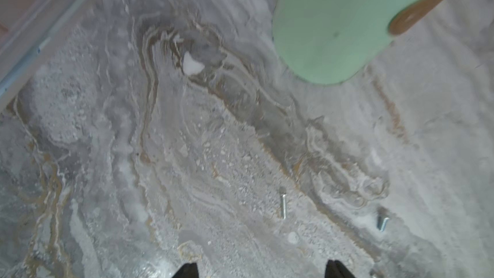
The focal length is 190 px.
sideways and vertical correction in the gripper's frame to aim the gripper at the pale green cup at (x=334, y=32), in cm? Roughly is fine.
5 centimeters right, then 10 centimeters up
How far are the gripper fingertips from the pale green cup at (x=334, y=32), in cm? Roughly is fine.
15 centimeters
